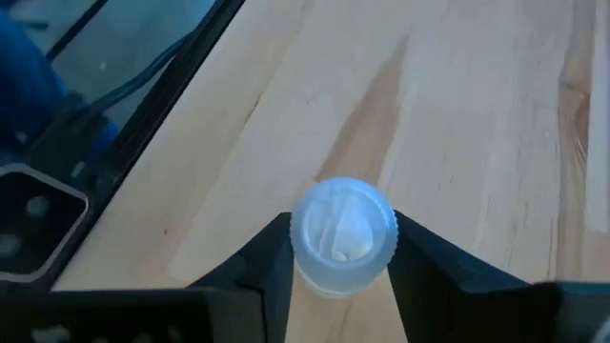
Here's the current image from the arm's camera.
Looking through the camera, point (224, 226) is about 0.155 m away.
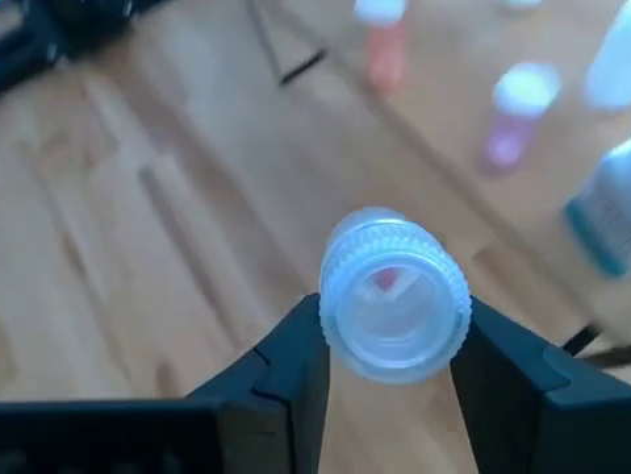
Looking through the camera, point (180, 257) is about 0.434 m away.
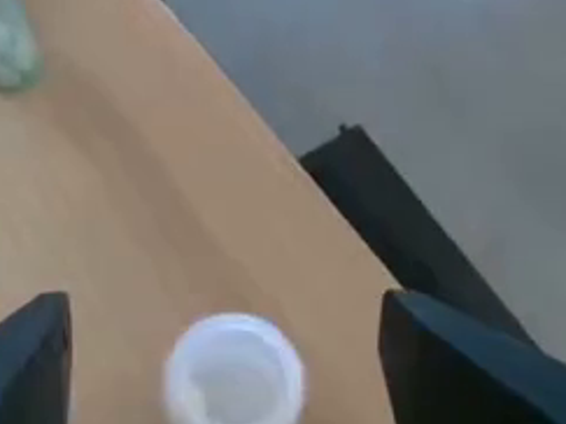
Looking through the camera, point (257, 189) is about 0.249 m away.
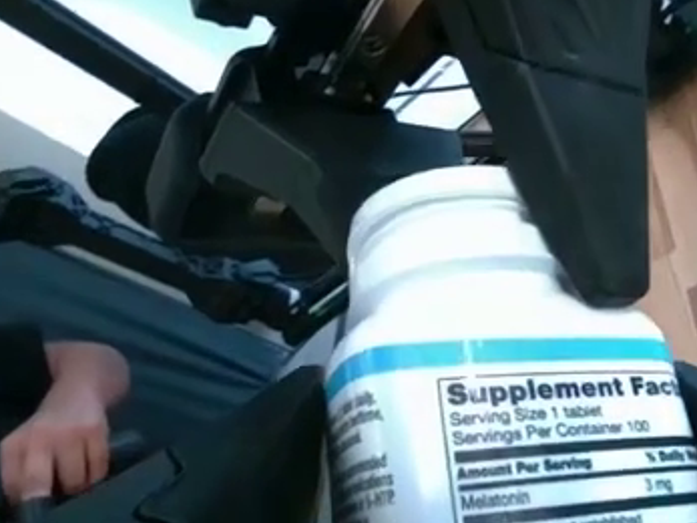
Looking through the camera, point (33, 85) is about 2.824 m away.
